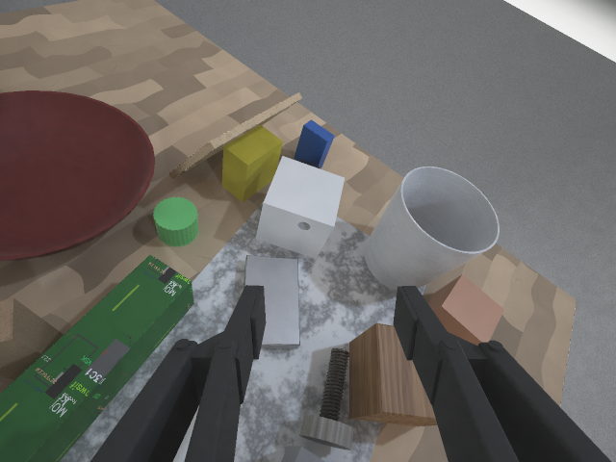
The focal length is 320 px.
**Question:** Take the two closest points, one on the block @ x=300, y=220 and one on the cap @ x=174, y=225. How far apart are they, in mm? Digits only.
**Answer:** 57

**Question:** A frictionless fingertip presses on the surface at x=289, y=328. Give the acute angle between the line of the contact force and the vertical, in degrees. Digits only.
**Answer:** 0

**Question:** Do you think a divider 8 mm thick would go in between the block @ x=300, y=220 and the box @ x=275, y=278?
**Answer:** Yep

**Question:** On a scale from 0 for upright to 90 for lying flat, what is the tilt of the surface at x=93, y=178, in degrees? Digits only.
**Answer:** 88

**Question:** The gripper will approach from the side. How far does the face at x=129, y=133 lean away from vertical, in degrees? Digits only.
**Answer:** 30

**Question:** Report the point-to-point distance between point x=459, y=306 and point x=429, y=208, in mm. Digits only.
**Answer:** 108

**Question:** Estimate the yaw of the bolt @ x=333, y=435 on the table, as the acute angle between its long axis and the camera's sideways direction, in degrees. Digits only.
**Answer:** 76

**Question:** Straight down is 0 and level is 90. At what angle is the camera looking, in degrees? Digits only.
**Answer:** 36

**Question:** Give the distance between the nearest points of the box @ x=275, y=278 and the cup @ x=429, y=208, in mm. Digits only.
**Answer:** 79

